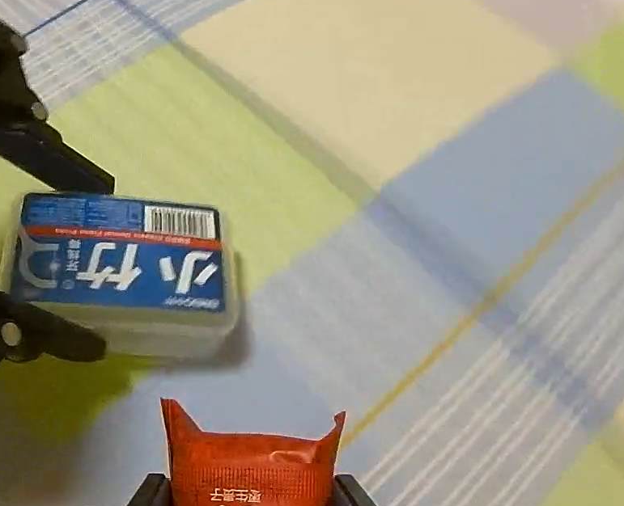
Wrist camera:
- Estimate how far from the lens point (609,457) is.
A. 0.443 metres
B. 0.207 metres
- B
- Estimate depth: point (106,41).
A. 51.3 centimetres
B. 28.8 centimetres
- B
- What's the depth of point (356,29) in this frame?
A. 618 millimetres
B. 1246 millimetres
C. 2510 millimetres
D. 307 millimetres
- D
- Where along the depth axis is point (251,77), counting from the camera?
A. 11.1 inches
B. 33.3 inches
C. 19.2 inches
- A
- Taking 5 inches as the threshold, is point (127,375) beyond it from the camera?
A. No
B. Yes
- B
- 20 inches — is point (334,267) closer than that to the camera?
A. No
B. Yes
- B
